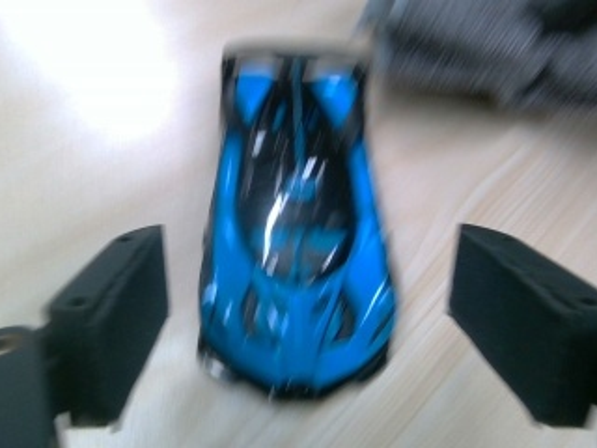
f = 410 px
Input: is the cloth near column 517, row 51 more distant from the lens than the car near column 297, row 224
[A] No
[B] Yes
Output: B
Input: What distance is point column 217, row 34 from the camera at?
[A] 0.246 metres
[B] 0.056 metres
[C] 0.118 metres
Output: A
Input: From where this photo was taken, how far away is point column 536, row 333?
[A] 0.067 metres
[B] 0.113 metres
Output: A
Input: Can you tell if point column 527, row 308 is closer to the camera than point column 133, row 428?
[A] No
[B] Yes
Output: B
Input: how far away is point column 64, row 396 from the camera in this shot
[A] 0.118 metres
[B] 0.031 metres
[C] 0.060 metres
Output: C
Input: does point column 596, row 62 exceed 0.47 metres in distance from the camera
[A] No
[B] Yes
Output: A
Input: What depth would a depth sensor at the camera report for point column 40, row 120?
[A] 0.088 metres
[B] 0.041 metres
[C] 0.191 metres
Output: C
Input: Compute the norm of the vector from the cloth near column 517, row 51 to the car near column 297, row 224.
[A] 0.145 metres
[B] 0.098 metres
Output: A
